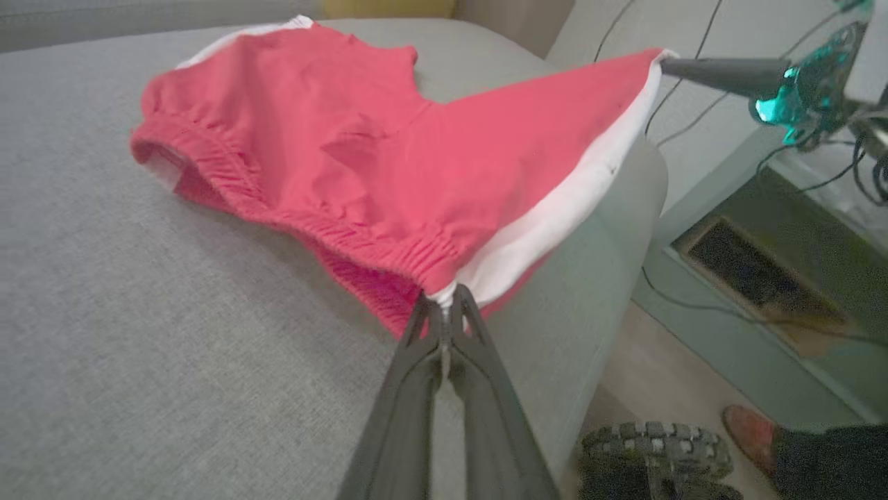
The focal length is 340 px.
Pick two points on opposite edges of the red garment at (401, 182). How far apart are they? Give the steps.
Physical size: about 23.2 cm
Edges: (149, 164), (600, 197)
Size in pixels = sqrt((600 - 149)^2 + (197 - 164)^2) = 452 px
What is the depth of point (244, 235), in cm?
18.9
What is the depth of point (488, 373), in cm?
7.3
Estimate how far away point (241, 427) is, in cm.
14.1
